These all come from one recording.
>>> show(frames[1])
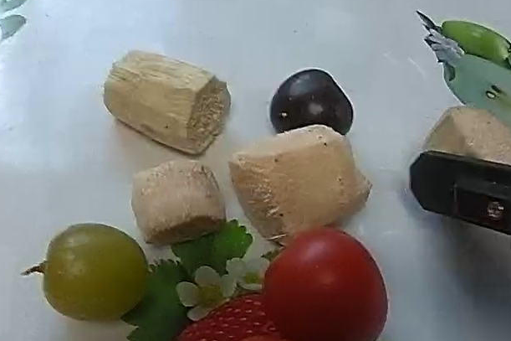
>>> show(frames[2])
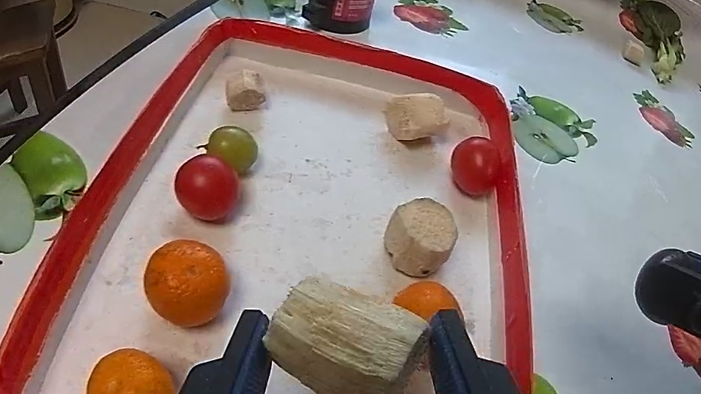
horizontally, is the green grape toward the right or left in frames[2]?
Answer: Left.
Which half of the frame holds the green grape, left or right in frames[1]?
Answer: Left.
